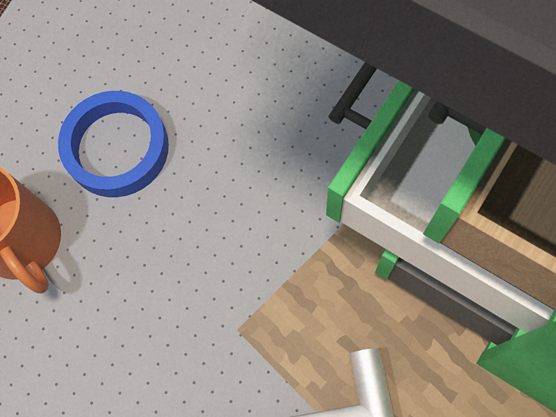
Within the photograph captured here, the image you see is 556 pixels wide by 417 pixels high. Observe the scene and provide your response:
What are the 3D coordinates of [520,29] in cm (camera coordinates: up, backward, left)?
(7.8, -30.1, -10.5)

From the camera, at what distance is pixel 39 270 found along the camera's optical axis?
2.024 feet

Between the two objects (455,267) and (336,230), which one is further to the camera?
(336,230)

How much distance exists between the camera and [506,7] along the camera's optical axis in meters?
0.30

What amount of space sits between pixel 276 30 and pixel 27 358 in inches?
15.55

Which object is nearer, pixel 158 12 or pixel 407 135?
pixel 407 135

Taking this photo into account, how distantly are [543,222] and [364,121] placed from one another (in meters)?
0.15

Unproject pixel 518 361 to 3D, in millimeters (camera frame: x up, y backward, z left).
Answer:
(-112, -508, -176)

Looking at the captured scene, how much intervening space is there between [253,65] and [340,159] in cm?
13.3

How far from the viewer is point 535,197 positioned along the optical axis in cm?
45.2

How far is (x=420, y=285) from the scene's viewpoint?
0.57 meters

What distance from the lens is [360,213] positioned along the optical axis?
0.50 m

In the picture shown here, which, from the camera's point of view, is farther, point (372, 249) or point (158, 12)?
point (158, 12)

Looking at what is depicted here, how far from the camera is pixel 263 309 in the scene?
62.2cm

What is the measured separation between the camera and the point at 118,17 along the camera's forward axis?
2.362 ft

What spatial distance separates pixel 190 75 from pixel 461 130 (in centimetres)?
28.2

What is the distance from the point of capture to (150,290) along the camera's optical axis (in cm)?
63.3
